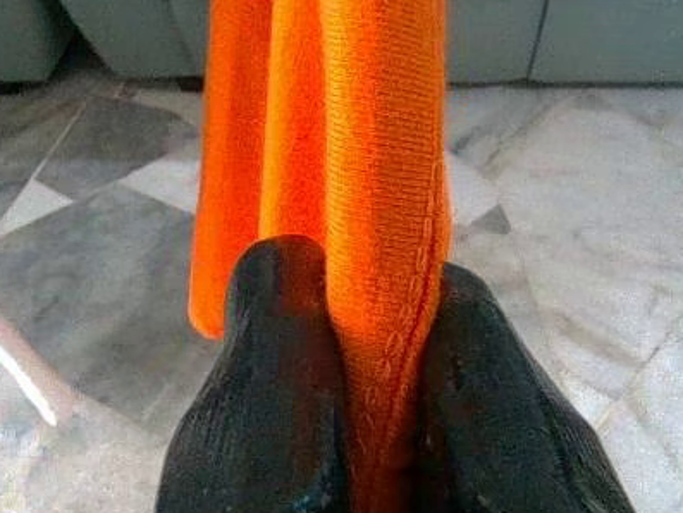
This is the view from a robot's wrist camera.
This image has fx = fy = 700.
[request] From this vantage point, how far off is the spot at pixel (529, 210)? Use a full sentence.
[reply] From the look of it, the spot at pixel (529, 210) is 1.025 meters from the camera.
[request] Compute the depth difference, the spot at pixel (604, 111) minus the spot at pixel (456, 327). Use a full sentence.
[reply] Seen from the camera, the spot at pixel (604, 111) lies further off than the spot at pixel (456, 327) by about 1.069 meters.
[request] Relative to the camera, is the spot at pixel (632, 343) nearer than the spot at pixel (396, 12)?
[reply] nope
[request] Which is the more faraway one, the spot at pixel (676, 339) or the spot at pixel (443, 296)? Use a full sentence.
[reply] Comparing the spot at pixel (443, 296) and the spot at pixel (676, 339), the more distant object is the spot at pixel (676, 339).
[request] If I drew a straight line from the spot at pixel (676, 339) to the spot at pixel (632, 343), how long would it be? Use a full sentence.
[reply] The spot at pixel (676, 339) and the spot at pixel (632, 343) sit about 0.056 meters from each other.
